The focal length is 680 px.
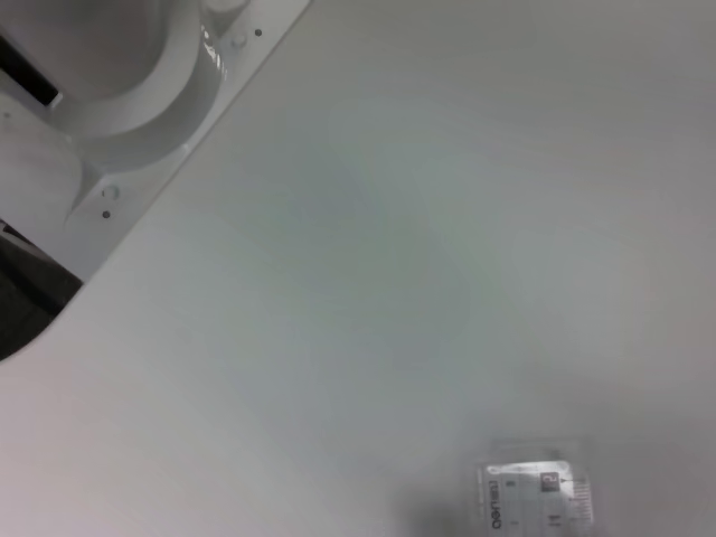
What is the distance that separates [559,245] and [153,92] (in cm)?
57.6

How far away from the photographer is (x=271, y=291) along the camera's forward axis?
0.672ft

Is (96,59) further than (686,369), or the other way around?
(96,59)

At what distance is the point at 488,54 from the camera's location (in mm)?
218

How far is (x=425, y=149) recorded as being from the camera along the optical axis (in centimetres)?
21.3

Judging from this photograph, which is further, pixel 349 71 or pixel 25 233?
pixel 25 233

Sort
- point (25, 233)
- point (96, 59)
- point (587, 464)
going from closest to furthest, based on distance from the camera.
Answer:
1. point (587, 464)
2. point (96, 59)
3. point (25, 233)

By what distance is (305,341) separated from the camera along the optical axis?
0.203 m

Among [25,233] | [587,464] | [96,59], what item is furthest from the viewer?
[25,233]

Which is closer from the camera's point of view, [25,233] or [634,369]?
[634,369]

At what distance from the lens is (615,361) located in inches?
7.90

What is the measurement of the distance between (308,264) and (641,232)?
3.99 inches

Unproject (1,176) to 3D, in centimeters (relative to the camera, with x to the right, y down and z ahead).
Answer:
(-38.5, -10.0, 72.4)

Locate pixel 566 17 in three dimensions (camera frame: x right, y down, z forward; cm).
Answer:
(6.4, -8.1, 21.9)

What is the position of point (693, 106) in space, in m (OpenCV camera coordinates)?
(0.102, -0.051, 0.213)

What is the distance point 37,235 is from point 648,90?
2.198ft

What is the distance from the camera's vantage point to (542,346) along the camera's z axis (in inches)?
8.03

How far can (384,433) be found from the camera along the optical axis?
20.0 centimetres

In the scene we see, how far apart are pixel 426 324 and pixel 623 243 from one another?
64 millimetres

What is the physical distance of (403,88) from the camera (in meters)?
0.215

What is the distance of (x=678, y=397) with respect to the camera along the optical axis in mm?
199

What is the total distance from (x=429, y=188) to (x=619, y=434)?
0.092 metres

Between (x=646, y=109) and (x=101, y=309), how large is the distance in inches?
6.98
